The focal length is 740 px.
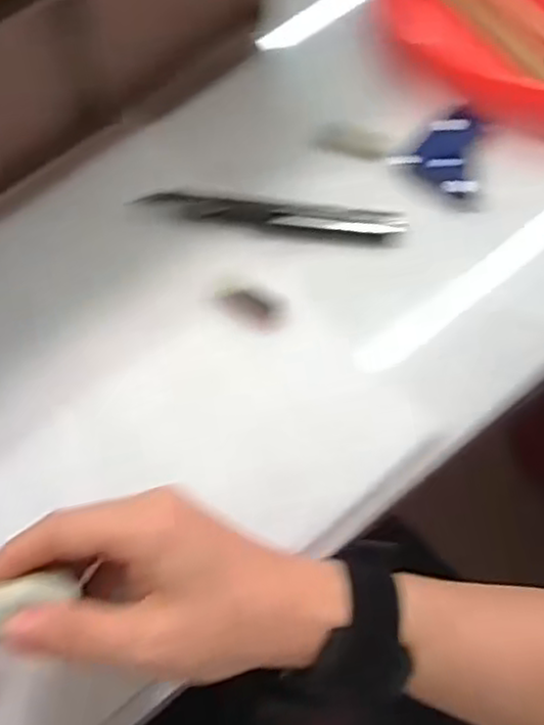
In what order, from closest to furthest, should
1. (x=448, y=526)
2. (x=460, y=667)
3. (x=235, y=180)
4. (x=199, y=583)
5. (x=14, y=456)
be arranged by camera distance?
(x=199, y=583) → (x=460, y=667) → (x=14, y=456) → (x=235, y=180) → (x=448, y=526)

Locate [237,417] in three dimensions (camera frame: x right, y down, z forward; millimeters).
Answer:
(-17, 27, 363)

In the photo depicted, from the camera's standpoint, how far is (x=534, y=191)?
0.40 meters

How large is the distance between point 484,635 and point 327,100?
0.29 m

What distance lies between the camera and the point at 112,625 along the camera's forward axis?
0.27 metres

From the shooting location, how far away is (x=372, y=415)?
0.36m

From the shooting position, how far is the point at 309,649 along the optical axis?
276 millimetres

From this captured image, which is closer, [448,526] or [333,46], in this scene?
[333,46]

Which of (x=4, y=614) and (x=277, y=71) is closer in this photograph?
(x=4, y=614)

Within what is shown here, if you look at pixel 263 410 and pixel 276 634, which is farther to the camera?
pixel 263 410

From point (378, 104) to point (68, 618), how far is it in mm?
314

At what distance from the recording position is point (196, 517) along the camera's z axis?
0.28 meters

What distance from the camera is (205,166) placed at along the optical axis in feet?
1.33

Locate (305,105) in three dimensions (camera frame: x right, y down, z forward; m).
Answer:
(0.019, -0.148, 0.420)

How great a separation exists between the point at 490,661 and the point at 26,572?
0.18 meters

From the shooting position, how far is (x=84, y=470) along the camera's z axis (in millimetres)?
349

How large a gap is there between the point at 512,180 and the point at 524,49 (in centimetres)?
8.8

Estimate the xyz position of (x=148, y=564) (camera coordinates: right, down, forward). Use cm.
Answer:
(-4.5, 7.4, 27.1)

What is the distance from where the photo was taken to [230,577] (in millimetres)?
272

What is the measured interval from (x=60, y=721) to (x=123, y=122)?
309 millimetres

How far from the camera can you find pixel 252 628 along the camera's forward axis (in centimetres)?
27.1

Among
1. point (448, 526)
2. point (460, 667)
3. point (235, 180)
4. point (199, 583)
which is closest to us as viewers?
point (199, 583)

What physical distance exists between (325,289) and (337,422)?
0.07 metres
